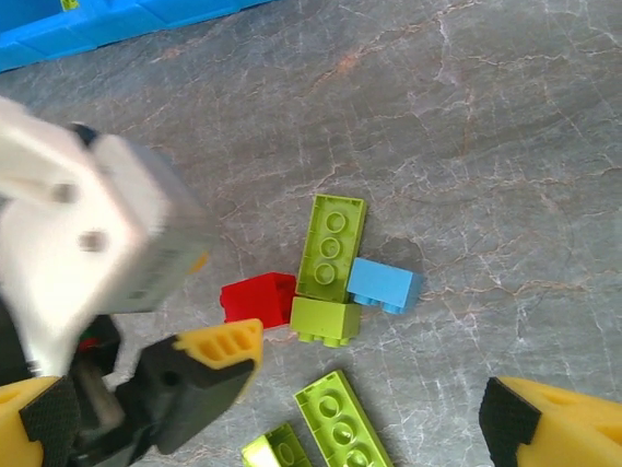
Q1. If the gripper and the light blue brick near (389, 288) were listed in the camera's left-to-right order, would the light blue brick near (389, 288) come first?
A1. no

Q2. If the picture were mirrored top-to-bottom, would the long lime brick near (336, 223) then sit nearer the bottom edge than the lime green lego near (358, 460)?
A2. yes

